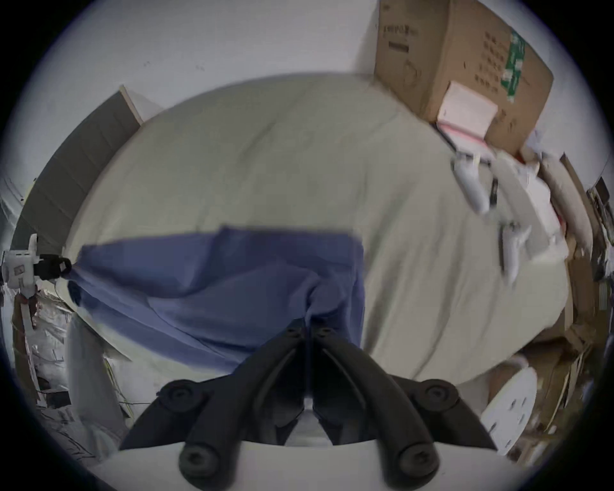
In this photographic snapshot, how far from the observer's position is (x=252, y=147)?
31.0 cm

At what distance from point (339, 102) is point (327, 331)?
1.816ft

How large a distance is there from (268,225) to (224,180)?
0.426 feet

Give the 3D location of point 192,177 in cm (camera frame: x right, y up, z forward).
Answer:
(-21.9, 13.0, 28.8)

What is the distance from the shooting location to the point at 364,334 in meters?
0.166

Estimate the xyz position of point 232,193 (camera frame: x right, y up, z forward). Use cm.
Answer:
(-11.6, 8.1, 25.8)

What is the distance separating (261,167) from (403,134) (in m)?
0.319

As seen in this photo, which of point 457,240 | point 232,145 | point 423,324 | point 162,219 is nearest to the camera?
point 423,324

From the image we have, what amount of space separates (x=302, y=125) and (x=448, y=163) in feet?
1.070

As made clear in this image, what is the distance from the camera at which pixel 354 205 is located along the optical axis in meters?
0.236

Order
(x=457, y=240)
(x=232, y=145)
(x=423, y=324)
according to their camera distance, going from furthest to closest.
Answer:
(x=232, y=145) > (x=457, y=240) > (x=423, y=324)

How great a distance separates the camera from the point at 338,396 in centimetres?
6.2

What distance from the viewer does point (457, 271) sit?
18.6 cm

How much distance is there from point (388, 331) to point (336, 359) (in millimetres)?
127

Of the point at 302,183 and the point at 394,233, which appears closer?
the point at 394,233

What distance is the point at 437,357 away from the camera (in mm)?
145

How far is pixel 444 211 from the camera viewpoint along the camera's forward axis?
228mm

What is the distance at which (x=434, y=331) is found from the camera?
0.517 feet

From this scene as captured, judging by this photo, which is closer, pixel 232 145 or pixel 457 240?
pixel 457 240

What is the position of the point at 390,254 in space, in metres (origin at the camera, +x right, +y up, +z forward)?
(0.099, -0.010, 0.202)

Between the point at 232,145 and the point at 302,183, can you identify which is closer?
the point at 302,183

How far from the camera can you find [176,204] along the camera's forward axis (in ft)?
0.859

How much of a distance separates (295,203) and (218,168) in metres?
0.176
